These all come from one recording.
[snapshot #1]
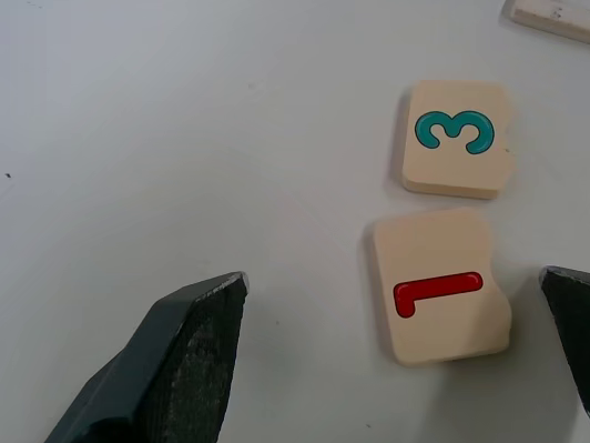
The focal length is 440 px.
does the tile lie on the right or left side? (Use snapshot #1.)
Right.
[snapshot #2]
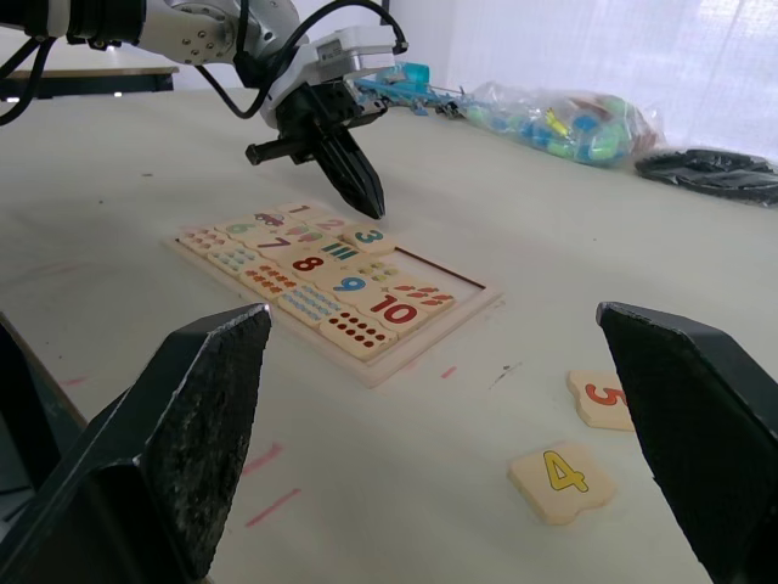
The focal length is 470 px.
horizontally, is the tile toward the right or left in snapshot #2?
Right.
